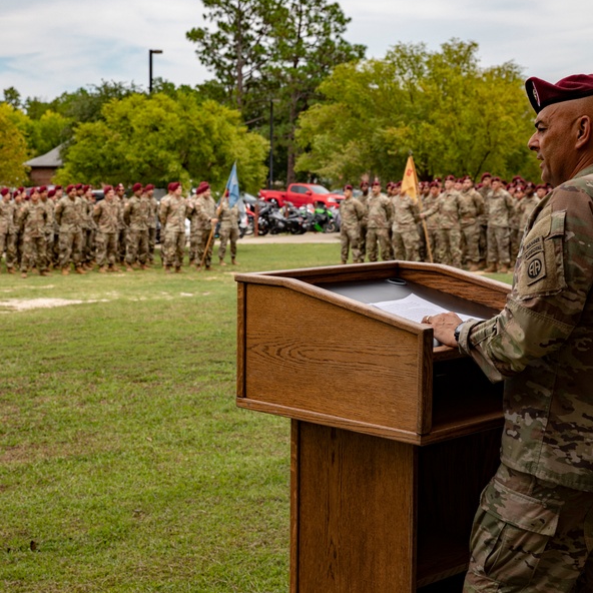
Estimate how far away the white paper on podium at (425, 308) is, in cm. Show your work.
Edge pixels: (370, 304), (478, 318)
True span ≈ 37.4 cm
Apparent span = √((478 − 370)² + (318 − 304)²) = 109 px
Focal length ≈ 900 px
Depth = focal length × true span / apparent span = 900 × 37.4 / 109 = 308.8 cm
